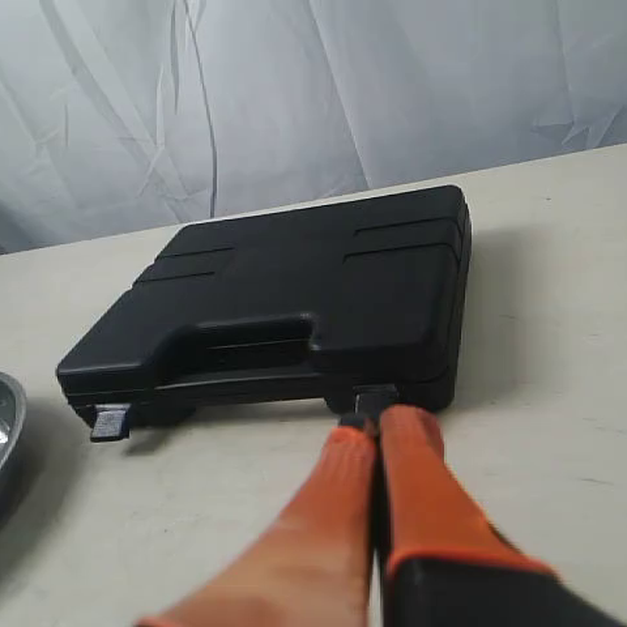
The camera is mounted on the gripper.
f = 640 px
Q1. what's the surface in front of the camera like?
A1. It's a pale, flat tabletop with a light sheet hanging behind it.

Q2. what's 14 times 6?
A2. 84

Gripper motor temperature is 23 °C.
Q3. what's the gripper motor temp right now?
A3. 23 °C

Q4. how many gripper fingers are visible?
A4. Two

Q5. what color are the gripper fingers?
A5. The gripper fingers are mostly orange.

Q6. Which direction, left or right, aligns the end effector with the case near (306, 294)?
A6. Left

